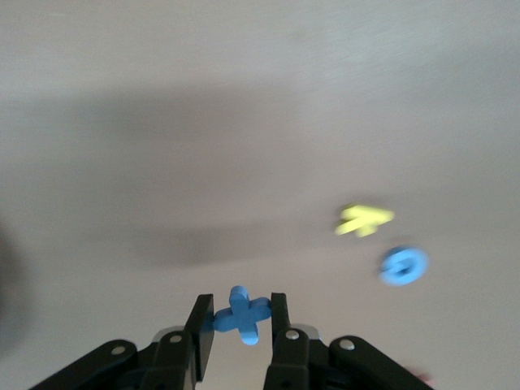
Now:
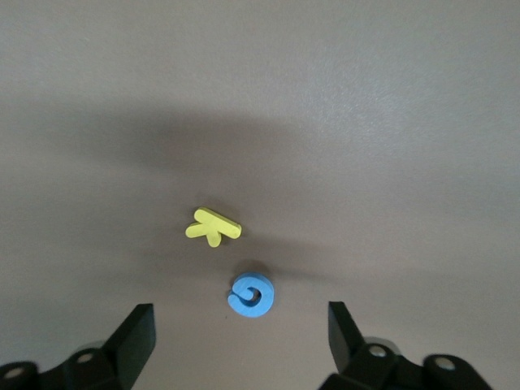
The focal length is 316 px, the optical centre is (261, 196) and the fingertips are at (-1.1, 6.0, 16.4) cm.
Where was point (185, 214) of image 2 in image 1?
[332, 214]
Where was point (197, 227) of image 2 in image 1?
[351, 222]
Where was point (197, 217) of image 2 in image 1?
[347, 214]
